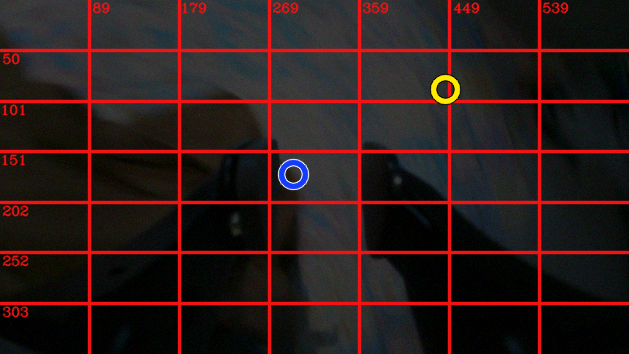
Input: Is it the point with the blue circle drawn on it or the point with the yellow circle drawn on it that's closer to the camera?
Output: The point with the blue circle drawn on it.
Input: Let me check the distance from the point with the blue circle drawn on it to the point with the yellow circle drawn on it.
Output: 0.286 m.
